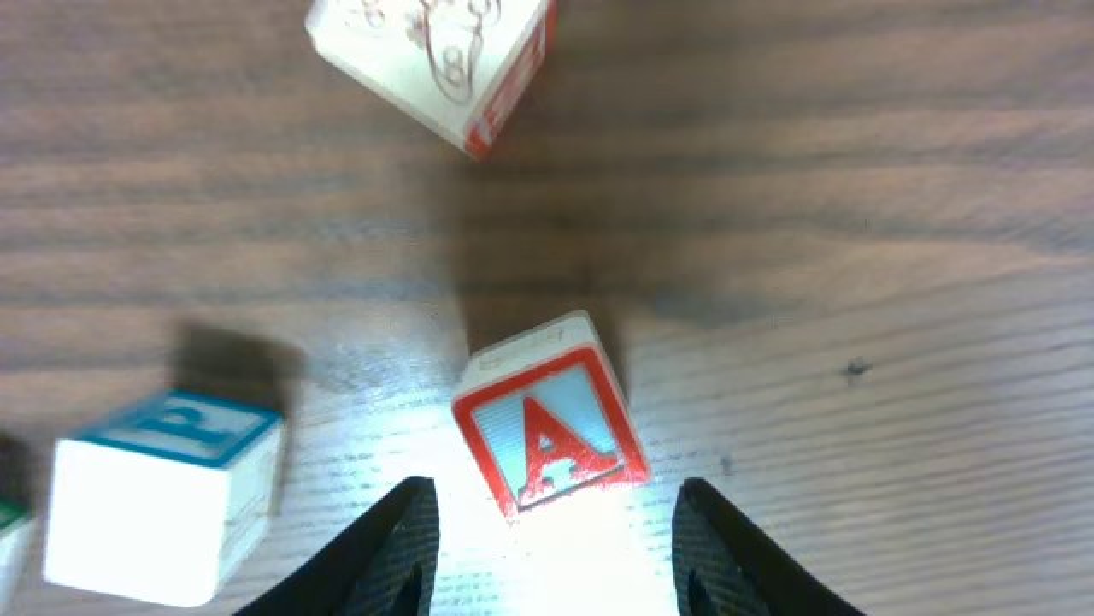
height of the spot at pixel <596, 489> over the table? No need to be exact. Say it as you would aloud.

Three centimetres

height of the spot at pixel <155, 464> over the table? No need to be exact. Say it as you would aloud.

Three centimetres

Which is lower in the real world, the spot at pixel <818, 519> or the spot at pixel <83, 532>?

The spot at pixel <818, 519>

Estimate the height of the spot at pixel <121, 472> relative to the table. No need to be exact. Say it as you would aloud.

Three centimetres

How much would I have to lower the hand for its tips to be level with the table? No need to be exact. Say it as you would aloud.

Four centimetres

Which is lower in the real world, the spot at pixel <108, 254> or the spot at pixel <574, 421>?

The spot at pixel <108, 254>

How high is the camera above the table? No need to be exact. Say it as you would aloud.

Thirteen centimetres

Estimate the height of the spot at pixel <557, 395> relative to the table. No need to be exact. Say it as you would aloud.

Three centimetres

